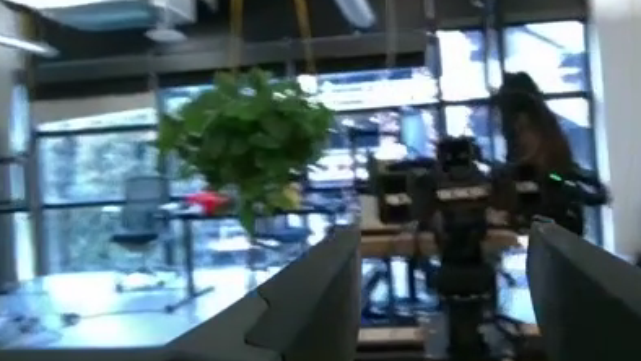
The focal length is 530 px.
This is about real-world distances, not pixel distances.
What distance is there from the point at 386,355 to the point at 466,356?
119 millimetres

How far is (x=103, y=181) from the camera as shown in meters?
5.148

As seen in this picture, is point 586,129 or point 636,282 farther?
point 586,129

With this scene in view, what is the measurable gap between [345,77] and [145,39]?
6.250 ft

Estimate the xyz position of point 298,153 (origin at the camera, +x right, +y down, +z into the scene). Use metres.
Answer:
(-0.025, -0.034, 0.670)

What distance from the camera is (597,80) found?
4.344 m

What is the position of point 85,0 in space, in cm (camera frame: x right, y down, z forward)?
(-190.9, -148.0, 452.4)

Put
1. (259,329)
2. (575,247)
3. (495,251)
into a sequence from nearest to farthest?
1. (259,329)
2. (575,247)
3. (495,251)

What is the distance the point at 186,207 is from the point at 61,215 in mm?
1327

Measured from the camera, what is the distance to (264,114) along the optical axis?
2.079 ft

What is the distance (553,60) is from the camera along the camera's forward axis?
4.507 metres

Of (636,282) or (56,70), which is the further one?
(56,70)

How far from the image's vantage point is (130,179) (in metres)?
4.914

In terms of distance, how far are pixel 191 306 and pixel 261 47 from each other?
2336 mm

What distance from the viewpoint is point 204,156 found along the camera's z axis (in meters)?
0.657

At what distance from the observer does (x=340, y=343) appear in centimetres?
8.5

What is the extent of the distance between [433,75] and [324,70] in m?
0.997

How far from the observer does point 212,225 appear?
4.711 m

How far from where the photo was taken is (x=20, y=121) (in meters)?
5.191

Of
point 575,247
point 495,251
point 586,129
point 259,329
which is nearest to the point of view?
point 259,329

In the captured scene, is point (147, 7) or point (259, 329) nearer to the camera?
point (259, 329)

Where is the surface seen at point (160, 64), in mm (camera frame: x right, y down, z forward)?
(-1464, -1083, 5067)

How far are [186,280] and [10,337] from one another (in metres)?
1.267
